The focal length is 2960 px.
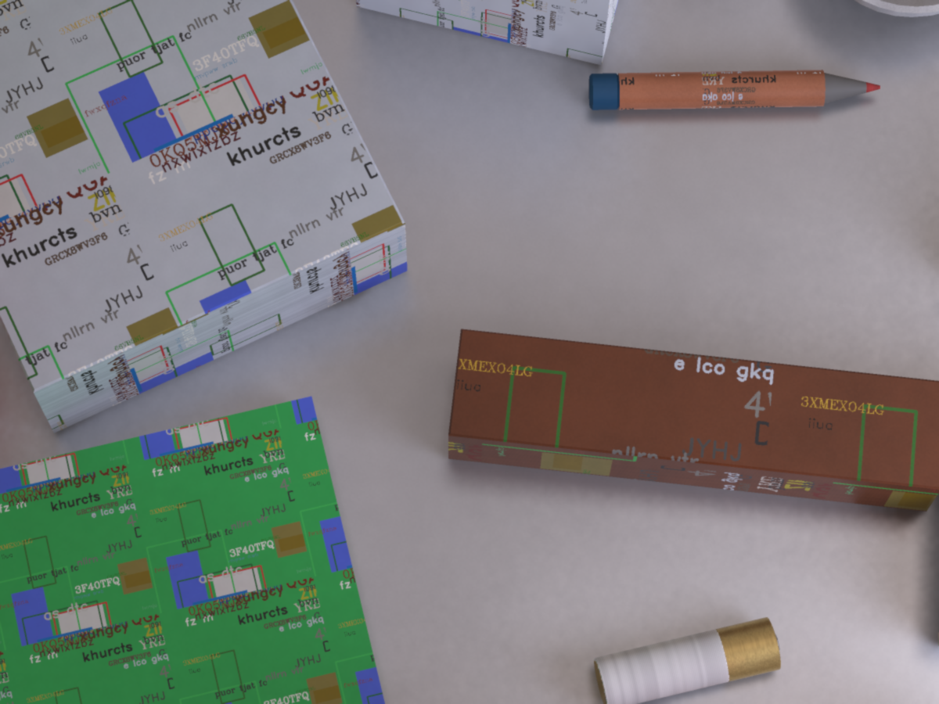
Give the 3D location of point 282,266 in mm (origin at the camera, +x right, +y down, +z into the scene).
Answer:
(-72, -33, 1144)

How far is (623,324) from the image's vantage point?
1204mm

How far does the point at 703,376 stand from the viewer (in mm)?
1158

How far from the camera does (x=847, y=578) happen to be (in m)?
1.174

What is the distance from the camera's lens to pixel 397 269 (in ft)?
3.939

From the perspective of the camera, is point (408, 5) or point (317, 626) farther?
point (408, 5)

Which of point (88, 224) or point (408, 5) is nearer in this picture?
point (88, 224)

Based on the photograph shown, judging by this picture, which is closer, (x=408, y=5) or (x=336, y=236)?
(x=336, y=236)

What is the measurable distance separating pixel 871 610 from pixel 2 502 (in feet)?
1.130

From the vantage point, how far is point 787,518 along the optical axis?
1.181 metres

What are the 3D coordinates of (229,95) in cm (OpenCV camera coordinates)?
(-9.4, -10.1, 116.4)

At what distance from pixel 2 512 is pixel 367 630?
15.1 cm

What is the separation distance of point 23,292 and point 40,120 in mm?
71

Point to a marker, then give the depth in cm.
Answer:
(721,89), 121.7 cm

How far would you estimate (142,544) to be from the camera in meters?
1.159

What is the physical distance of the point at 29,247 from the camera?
45.12 inches

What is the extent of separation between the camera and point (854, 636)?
1168mm

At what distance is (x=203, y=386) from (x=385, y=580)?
0.109m

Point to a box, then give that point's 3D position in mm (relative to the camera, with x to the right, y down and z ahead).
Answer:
[696,420], at (88, 27, 1153)
